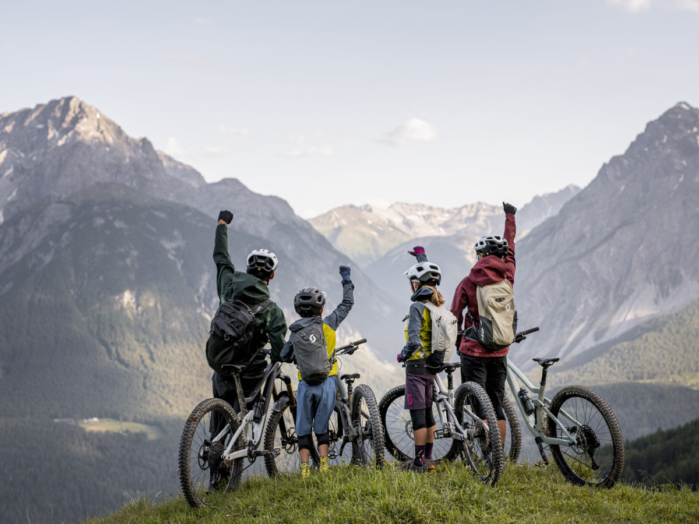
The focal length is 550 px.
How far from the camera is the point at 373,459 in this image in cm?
810

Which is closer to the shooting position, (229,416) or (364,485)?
(364,485)

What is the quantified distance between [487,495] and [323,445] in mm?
2635

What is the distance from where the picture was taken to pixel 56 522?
8617mm

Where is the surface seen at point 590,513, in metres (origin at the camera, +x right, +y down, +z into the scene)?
(2.97, 3.11, 6.80)

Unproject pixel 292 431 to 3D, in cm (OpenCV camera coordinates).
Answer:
(-95, 280, 911)

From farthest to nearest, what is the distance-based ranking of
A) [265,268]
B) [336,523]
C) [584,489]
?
[265,268] → [584,489] → [336,523]

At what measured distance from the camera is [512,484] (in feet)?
24.3

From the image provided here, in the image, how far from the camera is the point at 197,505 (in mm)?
7703

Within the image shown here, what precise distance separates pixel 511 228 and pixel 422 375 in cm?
327

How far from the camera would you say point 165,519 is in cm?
784

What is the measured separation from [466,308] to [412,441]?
92.8 inches

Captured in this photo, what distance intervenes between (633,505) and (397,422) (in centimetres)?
371

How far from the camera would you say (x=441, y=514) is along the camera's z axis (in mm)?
6285

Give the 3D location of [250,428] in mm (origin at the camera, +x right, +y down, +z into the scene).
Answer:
(-1513, 2543, 8398)

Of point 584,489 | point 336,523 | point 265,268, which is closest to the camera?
point 336,523

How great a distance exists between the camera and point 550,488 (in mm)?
7617

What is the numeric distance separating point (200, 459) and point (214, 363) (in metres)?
1.38

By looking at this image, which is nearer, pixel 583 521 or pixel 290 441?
pixel 583 521

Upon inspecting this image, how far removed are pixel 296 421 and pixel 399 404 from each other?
1.77m

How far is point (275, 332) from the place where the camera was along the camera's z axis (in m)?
8.79

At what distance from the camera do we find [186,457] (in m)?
7.46

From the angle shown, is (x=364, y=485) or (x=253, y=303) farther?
(x=253, y=303)
